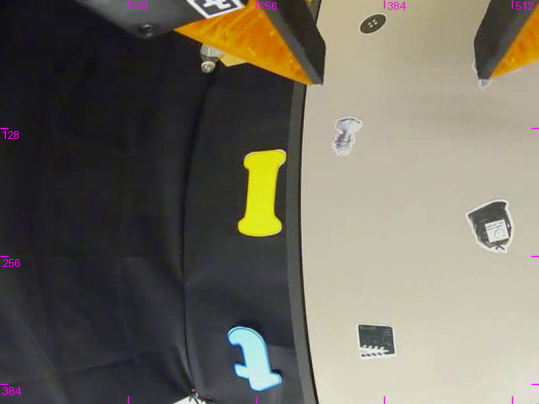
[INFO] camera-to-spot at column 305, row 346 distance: 37.0 centimeters
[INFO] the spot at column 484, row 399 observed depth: 20.9 centimeters
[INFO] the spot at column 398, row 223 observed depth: 29.9 centimeters
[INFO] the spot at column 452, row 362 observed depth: 24.1 centimeters
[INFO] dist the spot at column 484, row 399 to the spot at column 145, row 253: 98.8 centimeters
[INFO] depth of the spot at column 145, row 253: 100.2 centimeters
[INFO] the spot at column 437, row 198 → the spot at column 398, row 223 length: 4.9 centimeters
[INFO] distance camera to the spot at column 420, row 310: 27.3 centimeters
